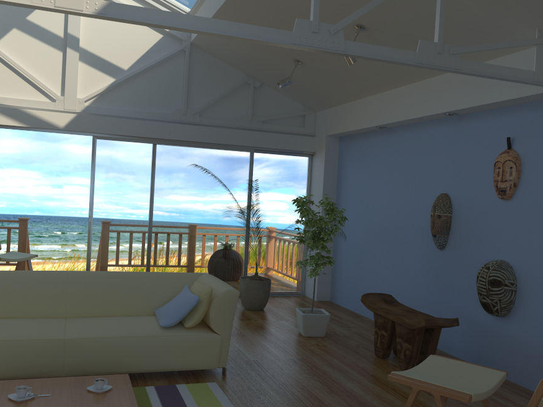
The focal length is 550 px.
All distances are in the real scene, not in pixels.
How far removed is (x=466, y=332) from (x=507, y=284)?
737mm

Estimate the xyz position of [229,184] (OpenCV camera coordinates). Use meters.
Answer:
(-0.56, -0.24, 7.23)

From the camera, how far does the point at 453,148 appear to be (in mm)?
5170

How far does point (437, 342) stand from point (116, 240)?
405 cm

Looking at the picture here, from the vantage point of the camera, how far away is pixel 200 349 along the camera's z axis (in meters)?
3.94

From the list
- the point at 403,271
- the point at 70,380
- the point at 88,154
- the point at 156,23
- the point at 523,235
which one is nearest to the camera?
the point at 156,23

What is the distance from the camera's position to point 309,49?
325 centimetres

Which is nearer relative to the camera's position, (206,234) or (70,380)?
(70,380)

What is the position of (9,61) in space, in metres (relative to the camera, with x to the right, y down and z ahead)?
(-3.00, -1.63, 6.26)

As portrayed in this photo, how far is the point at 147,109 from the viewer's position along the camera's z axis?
22.5 ft

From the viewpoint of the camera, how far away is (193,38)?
6.80 meters

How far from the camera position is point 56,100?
645 centimetres

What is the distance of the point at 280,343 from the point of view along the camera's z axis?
5.07 m

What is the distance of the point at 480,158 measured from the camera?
4.82 meters

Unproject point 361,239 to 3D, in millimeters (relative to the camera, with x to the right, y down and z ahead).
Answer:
(1085, 436, 6683)

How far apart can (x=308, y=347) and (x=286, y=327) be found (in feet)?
2.49

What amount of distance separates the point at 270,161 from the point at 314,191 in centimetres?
73

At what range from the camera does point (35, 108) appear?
6.42m

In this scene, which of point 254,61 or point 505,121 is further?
point 254,61

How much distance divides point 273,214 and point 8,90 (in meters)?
3.61

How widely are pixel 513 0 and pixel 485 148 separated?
1.42 m

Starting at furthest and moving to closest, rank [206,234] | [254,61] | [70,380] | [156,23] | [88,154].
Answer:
[88,154]
[206,234]
[254,61]
[70,380]
[156,23]

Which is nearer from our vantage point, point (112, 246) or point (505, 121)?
point (505, 121)
